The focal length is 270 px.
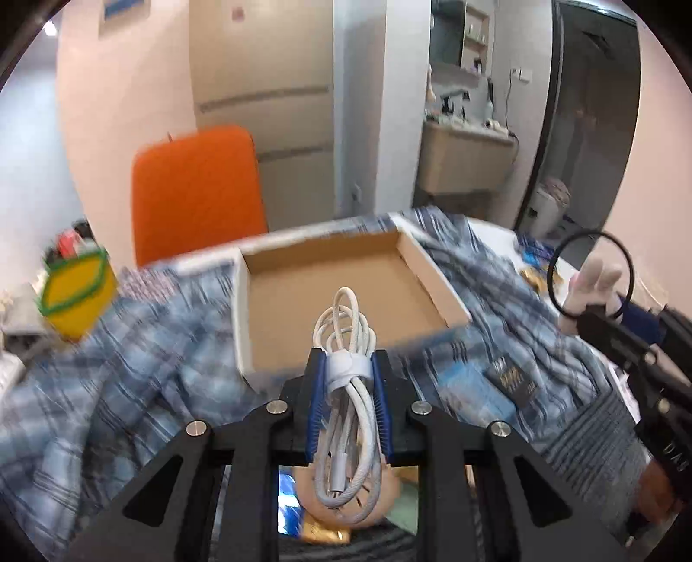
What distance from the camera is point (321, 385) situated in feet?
0.32

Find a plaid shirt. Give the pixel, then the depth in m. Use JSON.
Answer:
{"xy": [130, 368], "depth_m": 0.200}

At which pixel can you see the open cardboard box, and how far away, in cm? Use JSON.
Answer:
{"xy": [296, 288], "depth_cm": 34.1}

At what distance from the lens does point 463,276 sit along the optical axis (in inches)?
13.82

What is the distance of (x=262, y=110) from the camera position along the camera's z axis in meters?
0.76

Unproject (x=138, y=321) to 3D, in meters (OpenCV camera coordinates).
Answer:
(-0.254, 0.040, 0.252)

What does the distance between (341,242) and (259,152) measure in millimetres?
733

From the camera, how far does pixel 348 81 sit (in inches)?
44.48

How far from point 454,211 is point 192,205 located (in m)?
2.12

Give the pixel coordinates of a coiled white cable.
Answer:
(346, 415)

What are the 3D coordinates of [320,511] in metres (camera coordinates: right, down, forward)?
(-0.017, 0.150, 0.132)

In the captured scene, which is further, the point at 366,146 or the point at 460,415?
the point at 366,146

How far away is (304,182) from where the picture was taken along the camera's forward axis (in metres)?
1.02

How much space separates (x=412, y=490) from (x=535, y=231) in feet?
8.35

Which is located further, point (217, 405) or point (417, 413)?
point (217, 405)

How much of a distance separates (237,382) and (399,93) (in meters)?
1.25

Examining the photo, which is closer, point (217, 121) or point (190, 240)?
point (190, 240)

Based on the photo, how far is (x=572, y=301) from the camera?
16.0cm

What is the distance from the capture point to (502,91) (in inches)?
51.81

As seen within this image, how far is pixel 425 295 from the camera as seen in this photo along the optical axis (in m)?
0.34
